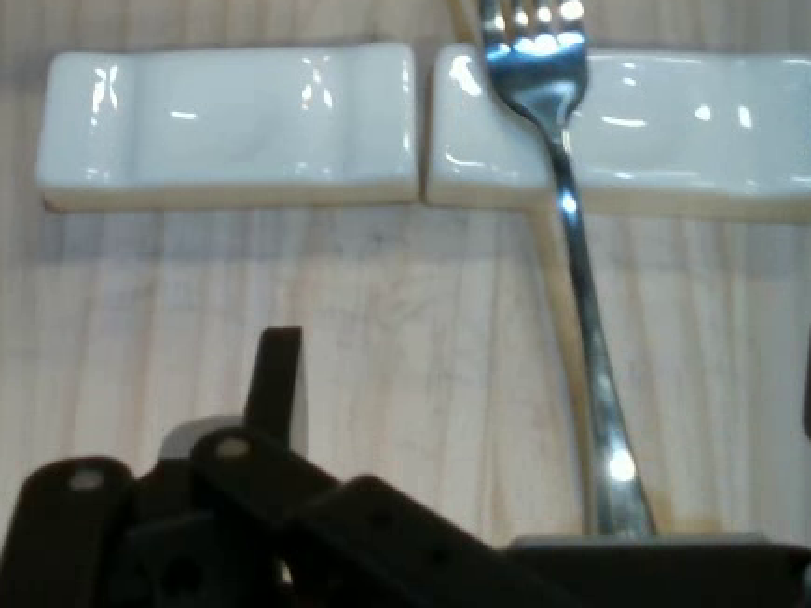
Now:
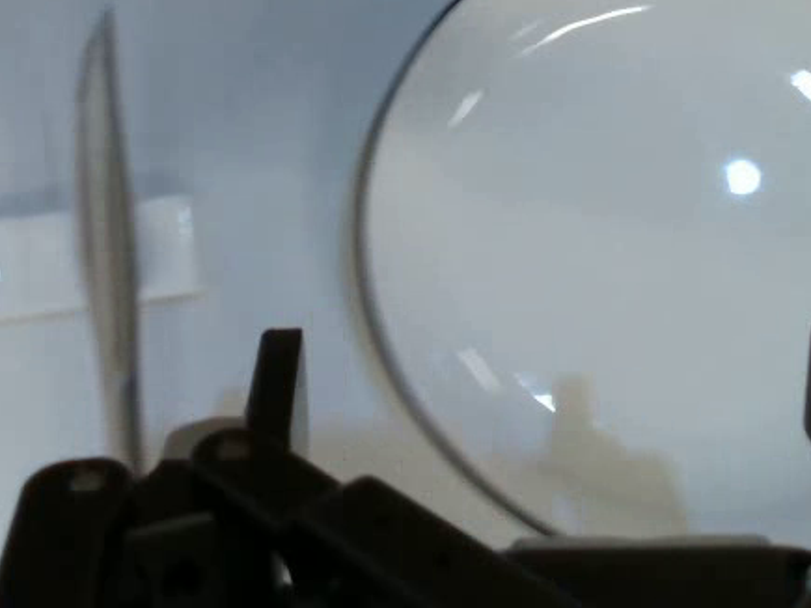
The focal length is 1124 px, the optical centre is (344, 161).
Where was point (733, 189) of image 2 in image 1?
out of view
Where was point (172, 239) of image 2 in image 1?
out of view
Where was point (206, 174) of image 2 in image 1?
out of view
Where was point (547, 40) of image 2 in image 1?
out of view
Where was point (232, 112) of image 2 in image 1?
out of view
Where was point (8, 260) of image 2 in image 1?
out of view
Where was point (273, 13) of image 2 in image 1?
out of view
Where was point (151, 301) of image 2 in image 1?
out of view
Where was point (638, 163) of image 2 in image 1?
out of view
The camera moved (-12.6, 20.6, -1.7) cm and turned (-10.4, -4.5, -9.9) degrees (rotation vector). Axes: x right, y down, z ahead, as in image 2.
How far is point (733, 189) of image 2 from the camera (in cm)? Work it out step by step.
In image 1: out of view, so can't triangulate
Estimated depth ≈ 33.3 cm
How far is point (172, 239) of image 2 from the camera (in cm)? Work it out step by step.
In image 1: out of view, so can't triangulate
Estimated depth ≈ 34.7 cm
